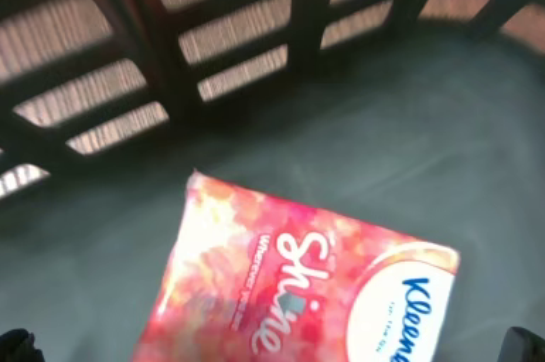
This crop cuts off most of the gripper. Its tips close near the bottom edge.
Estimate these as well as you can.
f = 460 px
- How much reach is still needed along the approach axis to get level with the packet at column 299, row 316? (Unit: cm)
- 1.6 cm
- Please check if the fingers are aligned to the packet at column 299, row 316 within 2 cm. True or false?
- True
